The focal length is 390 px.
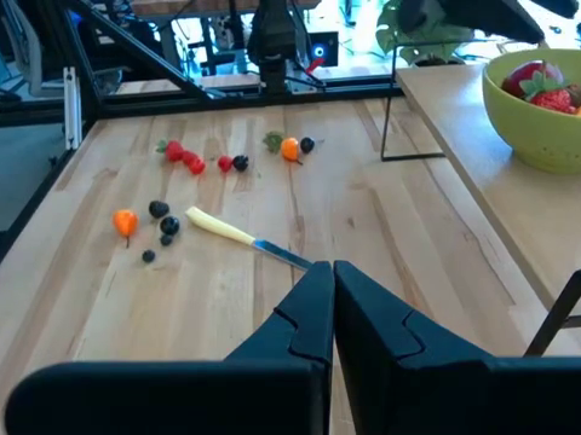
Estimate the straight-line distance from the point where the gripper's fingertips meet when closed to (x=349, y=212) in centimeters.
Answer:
42.6

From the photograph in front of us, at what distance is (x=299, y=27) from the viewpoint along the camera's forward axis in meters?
0.718

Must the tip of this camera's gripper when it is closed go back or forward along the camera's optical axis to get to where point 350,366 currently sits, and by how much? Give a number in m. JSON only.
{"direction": "back", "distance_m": 0.023}

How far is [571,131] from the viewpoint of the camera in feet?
0.878

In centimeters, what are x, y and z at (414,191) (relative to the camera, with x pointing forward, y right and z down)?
(55.5, 17.7, -3.7)

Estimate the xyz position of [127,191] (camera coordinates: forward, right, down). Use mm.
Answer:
(592, -242, -39)

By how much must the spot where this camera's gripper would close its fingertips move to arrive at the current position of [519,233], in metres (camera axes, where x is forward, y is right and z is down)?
(0.171, 0.153, -0.006)

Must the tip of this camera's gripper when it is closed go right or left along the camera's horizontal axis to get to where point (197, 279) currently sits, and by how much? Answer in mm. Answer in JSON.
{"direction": "left", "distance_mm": 119}

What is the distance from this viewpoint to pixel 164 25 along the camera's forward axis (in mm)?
1554

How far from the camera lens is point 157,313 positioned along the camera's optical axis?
422 millimetres

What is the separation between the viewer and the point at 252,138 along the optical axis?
2.277 feet

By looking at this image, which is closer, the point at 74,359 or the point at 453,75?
the point at 74,359

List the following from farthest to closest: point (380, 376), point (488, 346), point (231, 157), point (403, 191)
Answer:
point (231, 157), point (403, 191), point (488, 346), point (380, 376)

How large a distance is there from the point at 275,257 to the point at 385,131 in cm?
31.4

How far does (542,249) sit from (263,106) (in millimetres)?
621

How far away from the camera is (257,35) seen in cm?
70.4

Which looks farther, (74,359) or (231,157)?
(231,157)

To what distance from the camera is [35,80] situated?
75.1 cm

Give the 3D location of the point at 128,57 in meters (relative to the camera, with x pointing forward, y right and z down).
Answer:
(0.760, -0.310, -0.308)

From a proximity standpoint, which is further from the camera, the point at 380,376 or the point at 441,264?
the point at 441,264

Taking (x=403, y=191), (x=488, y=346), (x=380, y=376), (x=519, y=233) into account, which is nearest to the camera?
(x=380, y=376)

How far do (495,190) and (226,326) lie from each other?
28.3 centimetres

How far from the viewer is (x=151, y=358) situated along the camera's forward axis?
1.251 feet

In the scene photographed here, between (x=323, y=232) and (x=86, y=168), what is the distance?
41.5 cm

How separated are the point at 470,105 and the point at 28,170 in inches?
29.69

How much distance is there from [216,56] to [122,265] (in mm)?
1702

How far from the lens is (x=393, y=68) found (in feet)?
1.732
